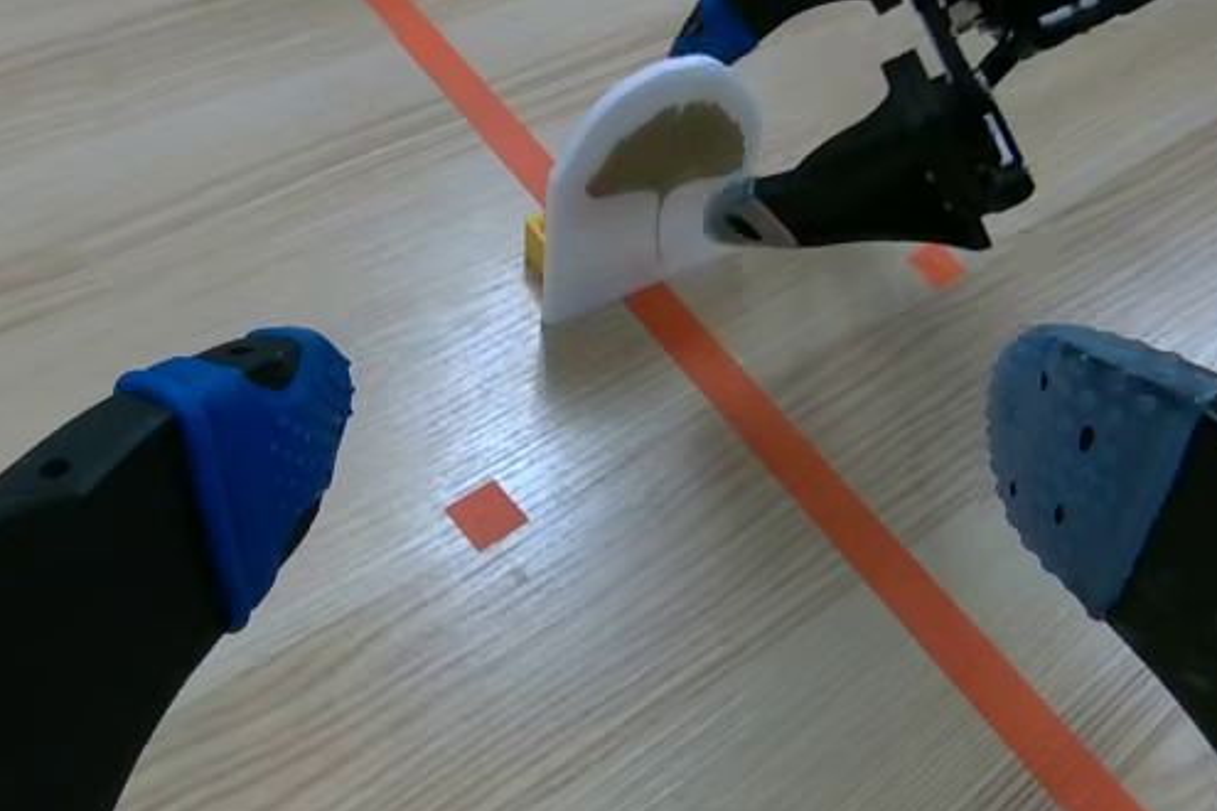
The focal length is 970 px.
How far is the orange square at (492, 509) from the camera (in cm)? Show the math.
Actual span ≈ 2.0 cm
Edges: (463, 532), (510, 497)
Apparent span = √((510 - 463)² + (532 - 497)²) = 59 px
Depth = focal length · actual span / apparent span = 970 · 2.0 / 59 = 32.9 cm
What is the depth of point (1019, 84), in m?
0.487
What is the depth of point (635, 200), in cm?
34.1
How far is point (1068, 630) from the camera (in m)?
0.314
